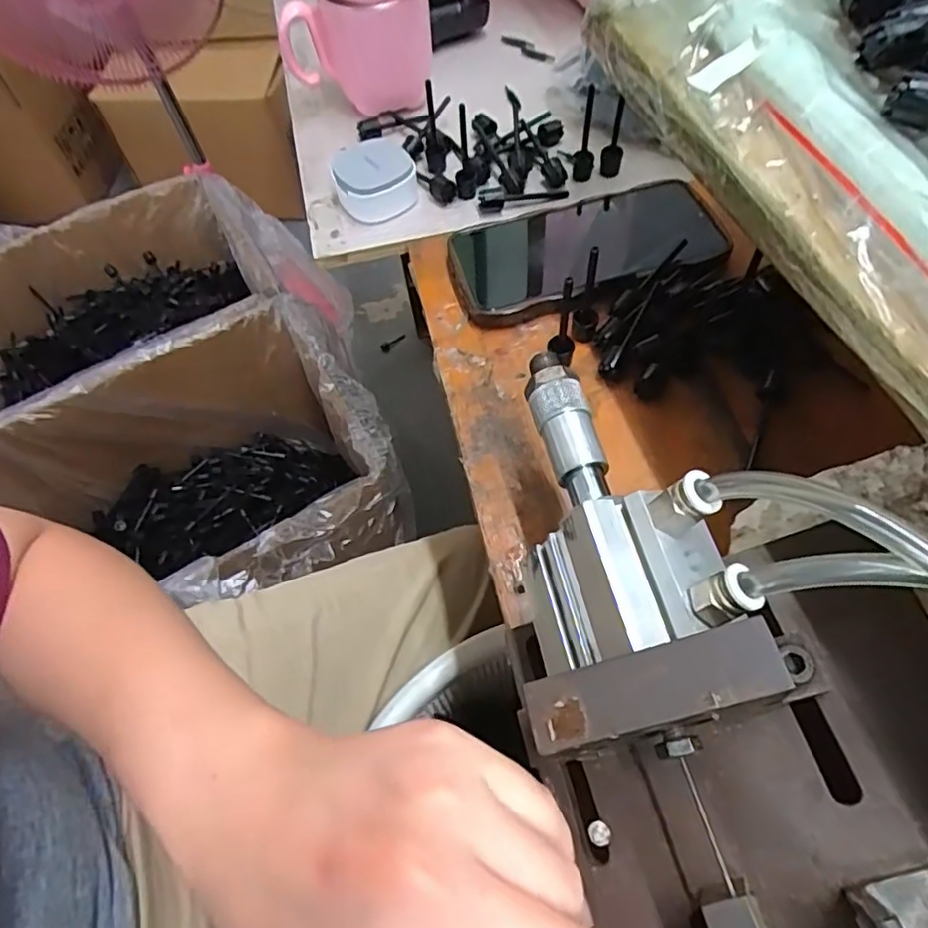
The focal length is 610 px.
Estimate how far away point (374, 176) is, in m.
0.415
